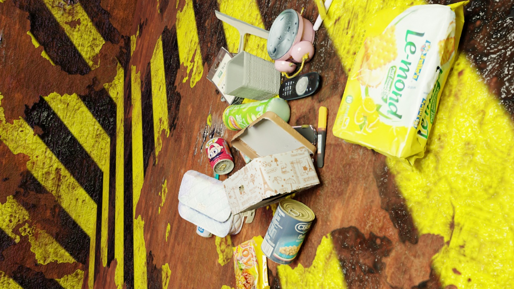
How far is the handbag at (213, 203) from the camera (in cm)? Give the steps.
Edge pixels: (179, 192), (243, 218)
Real size parallel to the image plane: about 18.6 cm
Size in pixels = sqrt((243 - 179)^2 + (218 - 192)^2) = 69 px
Focal length: about 370 px
Depth = focal length * real size / size in pixels = 370 * 18.6 / 69 = 99.7 cm
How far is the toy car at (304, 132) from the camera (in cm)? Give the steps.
Edge pixels: (293, 126), (315, 144)
Real size parallel to the image plane: about 6.3 cm
Size in pixels = sqrt((315 - 293)^2 + (144 - 126)^2) = 28 px
Depth = focal length * real size / size in pixels = 370 * 6.3 / 28 = 83.2 cm
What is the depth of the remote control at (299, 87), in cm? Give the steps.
Edge pixels: (279, 92), (319, 81)
Real size parallel to the image plane: about 9.4 cm
Size in pixels = sqrt((319 - 279)^2 + (92 - 81)^2) = 41 px
Depth = focal length * real size / size in pixels = 370 * 9.4 / 41 = 84.8 cm
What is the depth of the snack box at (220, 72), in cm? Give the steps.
Edge pixels: (221, 46), (234, 104)
Real size parallel to the image plane: about 16.7 cm
Size in pixels = sqrt((234 - 221)^2 + (104 - 46)^2) = 59 px
Depth = focal length * real size / size in pixels = 370 * 16.7 / 59 = 104.7 cm
